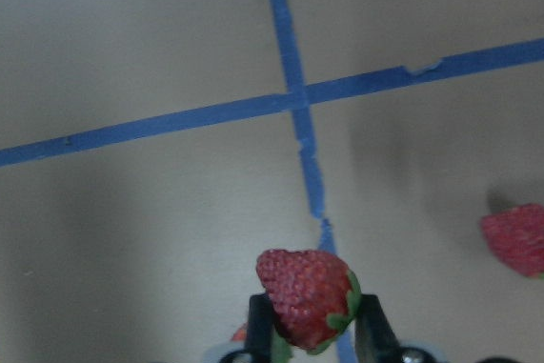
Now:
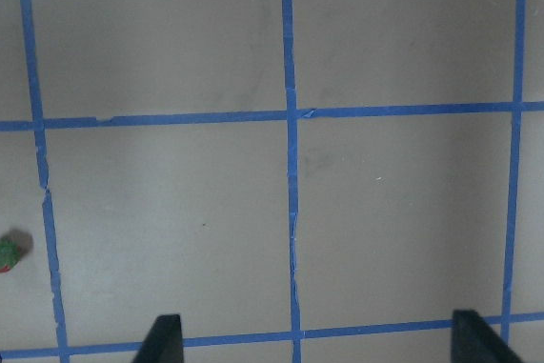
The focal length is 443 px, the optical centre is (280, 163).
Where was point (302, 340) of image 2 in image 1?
out of view
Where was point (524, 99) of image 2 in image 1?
out of view
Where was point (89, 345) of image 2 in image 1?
out of view
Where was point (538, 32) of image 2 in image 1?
out of view
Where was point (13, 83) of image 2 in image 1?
[249, 27]
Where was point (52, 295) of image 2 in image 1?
out of view
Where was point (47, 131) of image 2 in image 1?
[315, 108]
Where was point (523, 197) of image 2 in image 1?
out of view
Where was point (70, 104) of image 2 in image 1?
[354, 49]
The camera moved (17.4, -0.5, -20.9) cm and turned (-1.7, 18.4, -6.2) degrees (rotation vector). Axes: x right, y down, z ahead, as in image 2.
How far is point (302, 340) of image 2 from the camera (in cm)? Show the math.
In image 1: out of view, so can't triangulate
Depth ≈ 48.0 cm
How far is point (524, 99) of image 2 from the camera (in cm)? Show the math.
In image 1: out of view, so can't triangulate
Depth ≈ 46.1 cm
